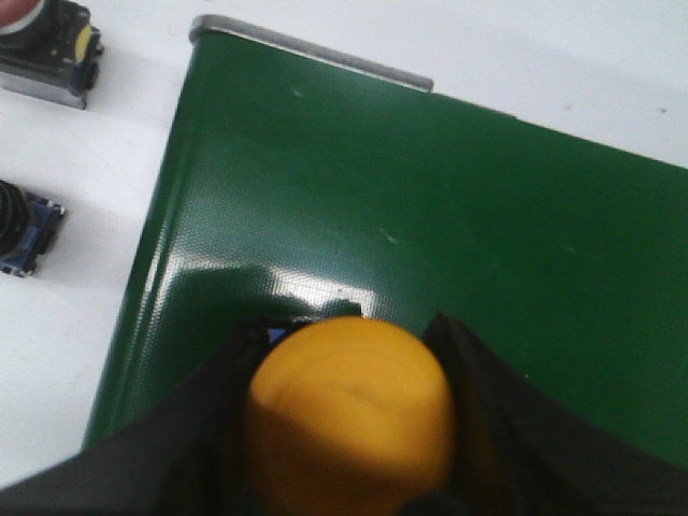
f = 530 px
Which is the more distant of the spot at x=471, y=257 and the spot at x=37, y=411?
the spot at x=37, y=411
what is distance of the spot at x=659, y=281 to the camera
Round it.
7 in
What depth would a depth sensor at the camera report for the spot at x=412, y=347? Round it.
4 in
